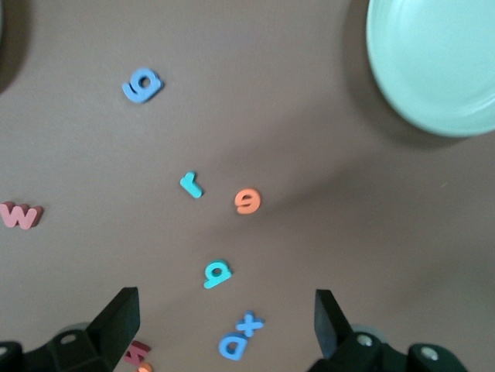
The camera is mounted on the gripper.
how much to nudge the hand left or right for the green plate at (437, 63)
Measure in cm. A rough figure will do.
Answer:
right 19
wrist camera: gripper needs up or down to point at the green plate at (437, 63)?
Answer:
up
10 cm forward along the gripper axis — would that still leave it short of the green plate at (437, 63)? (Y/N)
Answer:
Y
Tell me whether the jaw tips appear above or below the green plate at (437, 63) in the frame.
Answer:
below
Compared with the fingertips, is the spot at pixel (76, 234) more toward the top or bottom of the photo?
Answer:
top
